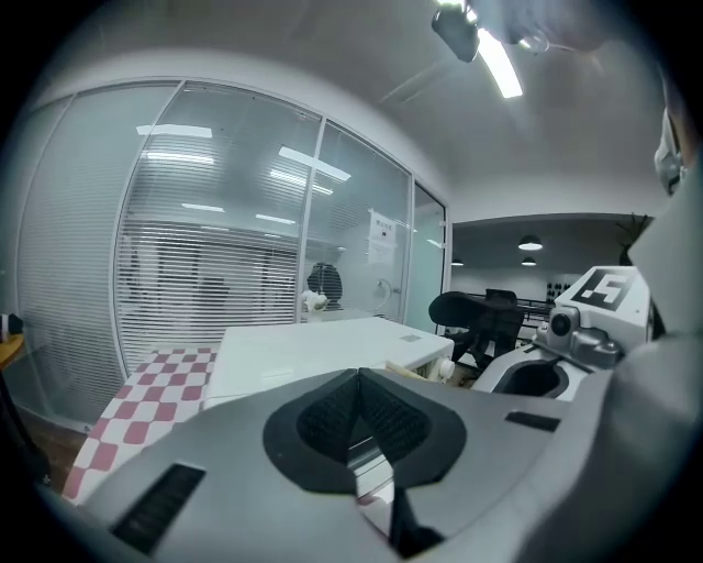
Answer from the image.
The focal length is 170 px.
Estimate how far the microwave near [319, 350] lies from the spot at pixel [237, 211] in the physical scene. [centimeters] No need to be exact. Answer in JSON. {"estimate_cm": 90}
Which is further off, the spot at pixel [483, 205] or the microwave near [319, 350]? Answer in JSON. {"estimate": "spot at pixel [483, 205]"}
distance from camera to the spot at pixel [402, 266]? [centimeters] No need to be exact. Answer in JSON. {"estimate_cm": 155}
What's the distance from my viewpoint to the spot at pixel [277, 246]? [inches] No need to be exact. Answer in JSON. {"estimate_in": 35}
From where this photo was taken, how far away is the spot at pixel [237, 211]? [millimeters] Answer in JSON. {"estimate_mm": 747}
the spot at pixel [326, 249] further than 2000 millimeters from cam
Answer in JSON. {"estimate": false}
